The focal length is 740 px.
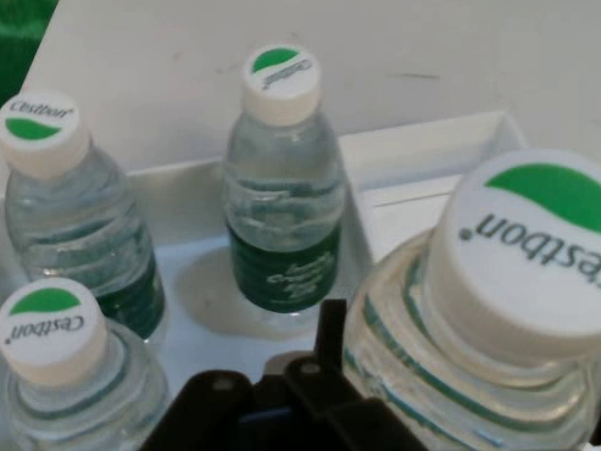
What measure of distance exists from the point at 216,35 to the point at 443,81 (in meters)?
0.184

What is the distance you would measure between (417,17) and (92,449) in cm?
45.0

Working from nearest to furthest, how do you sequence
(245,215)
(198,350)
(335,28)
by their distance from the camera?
(245,215) < (198,350) < (335,28)

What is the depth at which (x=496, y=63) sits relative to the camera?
570 mm

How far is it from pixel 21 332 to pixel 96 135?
0.319 meters

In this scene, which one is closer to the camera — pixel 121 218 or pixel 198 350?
pixel 121 218

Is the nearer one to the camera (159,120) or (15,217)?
(15,217)

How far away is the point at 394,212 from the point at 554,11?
1.017 feet

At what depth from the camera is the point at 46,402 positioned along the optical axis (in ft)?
0.816

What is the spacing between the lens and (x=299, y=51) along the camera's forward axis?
0.301 meters

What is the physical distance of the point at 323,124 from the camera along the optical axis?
32.5 cm

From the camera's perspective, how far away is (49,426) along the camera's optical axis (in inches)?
10.03

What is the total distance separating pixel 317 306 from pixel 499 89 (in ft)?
0.816

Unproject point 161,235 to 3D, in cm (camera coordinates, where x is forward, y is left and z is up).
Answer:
(46.1, 8.7, -0.6)

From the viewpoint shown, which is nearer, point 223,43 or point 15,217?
point 15,217

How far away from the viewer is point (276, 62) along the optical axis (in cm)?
29.8

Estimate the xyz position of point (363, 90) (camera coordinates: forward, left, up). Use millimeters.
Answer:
(555, -48, 102)

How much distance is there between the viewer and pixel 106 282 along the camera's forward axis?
1.113 feet

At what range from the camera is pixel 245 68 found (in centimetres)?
29.8

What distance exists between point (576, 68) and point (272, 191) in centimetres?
34.4

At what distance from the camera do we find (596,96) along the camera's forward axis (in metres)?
0.549

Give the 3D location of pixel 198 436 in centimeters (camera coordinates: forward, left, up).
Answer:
(11.4, 1.6, -3.2)

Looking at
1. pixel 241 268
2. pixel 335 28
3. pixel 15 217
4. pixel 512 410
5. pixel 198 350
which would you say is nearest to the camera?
pixel 512 410
